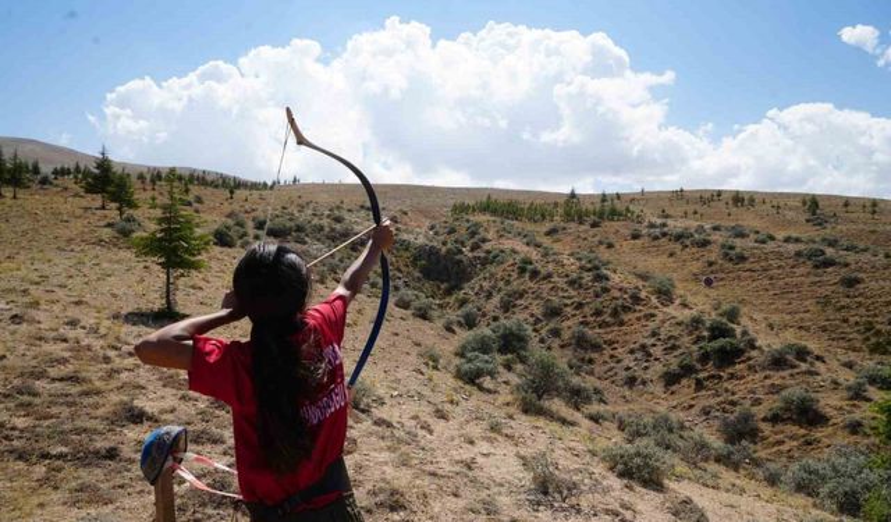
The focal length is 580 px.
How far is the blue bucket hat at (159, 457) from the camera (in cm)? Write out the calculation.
Edges: (185, 427), (142, 473)
Actual size ≈ 29.2 cm
Size in pixels = √((185 − 142)² + (473 − 427)²) = 63 px
Distance = focal length × actual size / size in pixels = 580 × 29.2 / 63 = 268.8 cm
